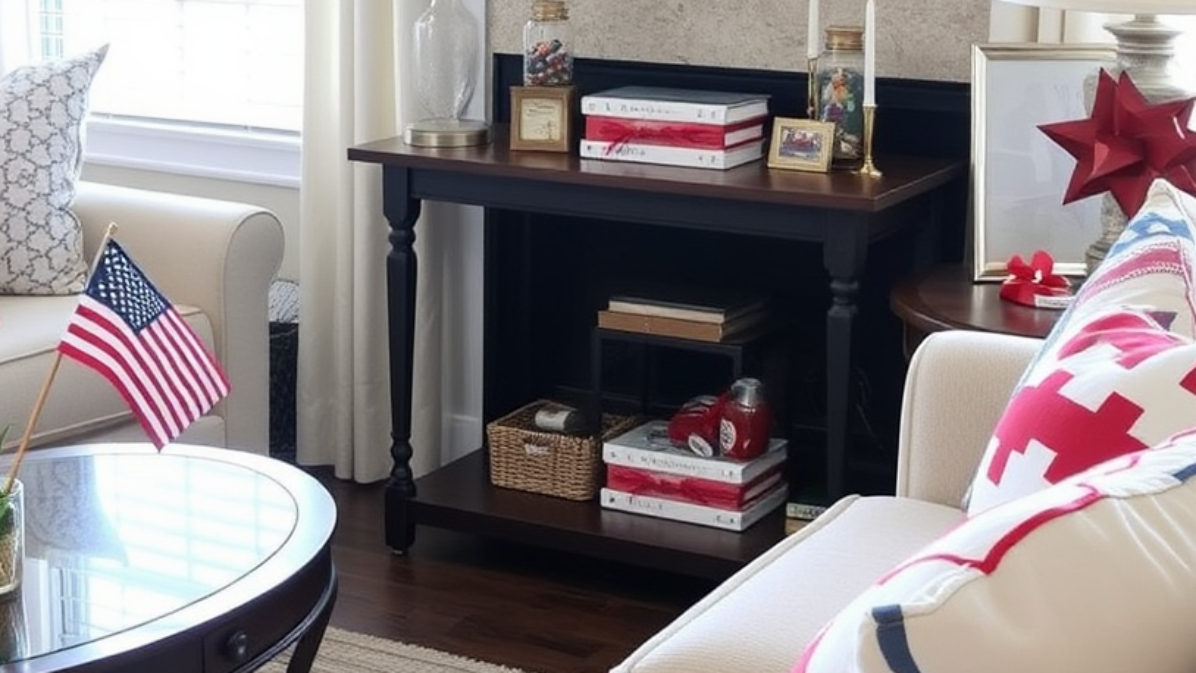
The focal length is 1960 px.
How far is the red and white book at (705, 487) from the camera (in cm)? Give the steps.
Edge pixels: (604, 481), (783, 481)
Physical size ~ 32.8 cm
Size in the image = 783 - 604 = 179 px
Depth = focal length * physical size / size in the image = 1960 * 32.8 / 179 = 359.2 cm
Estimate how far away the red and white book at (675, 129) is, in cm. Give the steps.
Edge pixels: (583, 133), (766, 129)
Physical size ~ 33.1 cm
Size in the image = sqrt((766 - 583)**2 + (133 - 129)**2) = 183 px
Depth = focal length * physical size / size in the image = 1960 * 33.1 / 183 = 354.5 cm
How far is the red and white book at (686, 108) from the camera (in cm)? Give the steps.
Edge pixels: (580, 102), (768, 111)
Physical size ~ 34.1 cm
Size in the image = sqrt((768 - 580)**2 + (111 - 102)**2) = 188 px
Depth = focal length * physical size / size in the image = 1960 * 34.1 / 188 = 355.5 cm
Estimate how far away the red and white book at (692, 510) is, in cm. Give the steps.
Edge pixels: (600, 504), (784, 502)
Physical size ~ 34.1 cm
Size in the image = sqrt((784 - 600)**2 + (504 - 502)**2) = 184 px
Depth = focal length * physical size / size in the image = 1960 * 34.1 / 184 = 363.2 cm
